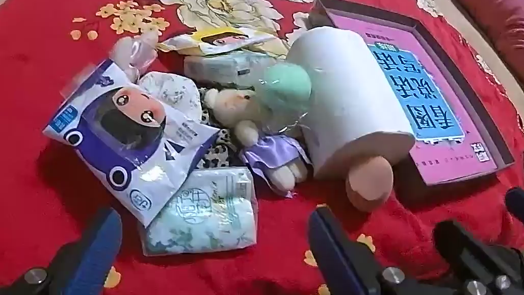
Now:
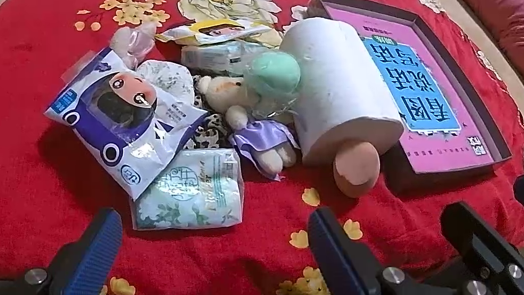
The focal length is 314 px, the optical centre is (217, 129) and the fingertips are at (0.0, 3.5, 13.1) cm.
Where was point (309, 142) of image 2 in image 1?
[322, 158]
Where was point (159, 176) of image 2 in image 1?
[170, 199]
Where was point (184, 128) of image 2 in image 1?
[195, 148]
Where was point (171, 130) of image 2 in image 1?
[182, 151]
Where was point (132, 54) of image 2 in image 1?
[134, 66]
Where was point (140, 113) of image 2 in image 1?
[148, 133]
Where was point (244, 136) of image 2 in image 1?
[255, 153]
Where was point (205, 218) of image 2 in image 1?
[219, 241]
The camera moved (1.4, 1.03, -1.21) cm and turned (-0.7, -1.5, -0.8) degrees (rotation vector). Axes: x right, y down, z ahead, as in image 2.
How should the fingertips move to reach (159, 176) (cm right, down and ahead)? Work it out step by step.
Same point in image 1: (170, 199)
Lens distortion: small
Corrected for the turn = (170, 199) rotated by (0.7, 1.5, 0.8) degrees = (178, 194)
Disparity in x = 178 − 159 = 19 px
Pixels from centre = 178 − 217 = -39 px
Depth = (focal length × move right − pixels from centre × move ahead) / disparity = (314 × 1.4 − (-39) × (-1.21)) / 19 = (439.6 − 47.19) / 19 = 392.41 / 19 = 20.7 cm
Right of the camera = (x − centre x) × depth / focal length = (159 − 217) × 20.7 / 314 = -3.8 cm
Down from the camera = (y − centre y) × depth / focal length = (176 − 129) × 20.7 / 314 = 3.1 cm
From the fingertips = (right, down, depth) − fingertips = (-3.8, 3.1, 20.7) − (0.0, 3.5, 13.1) = (-3.8, -0.4, 7.6) cm
Between the fingers? no
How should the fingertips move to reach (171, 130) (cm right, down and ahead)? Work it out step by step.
Same point in image 1: (182, 151)
Lens distortion: small
Corrected for the turn = (182, 151) rotated by (0.7, 1.5, 0.8) degrees = (190, 147)
Disparity in x = 190 − 171 = 19 px
Pixels from centre = 190 − 217 = -27 px
Depth = (focal length × move right − pixels from centre × move ahead) / disparity = (314 × 1.4 − (-27) × (-1.21)) / 19 = (439.6 − 32.67) / 19 = 406.93 / 19 = 21.4 cm
Right of the camera = (x − centre x) × depth / focal length = (171 − 217) × 21.4 / 314 = -3.1 cm
Down from the camera = (y − centre y) × depth / focal length = (130 − 129) × 21.4 / 314 = 0.1 cm
From the fingertips = (right, down, depth) − fingertips = (-3.1, 0.1, 21.4) − (0.0, 3.5, 13.1) = (-3.1, -3.4, 8.3) cm
Between the fingers? no
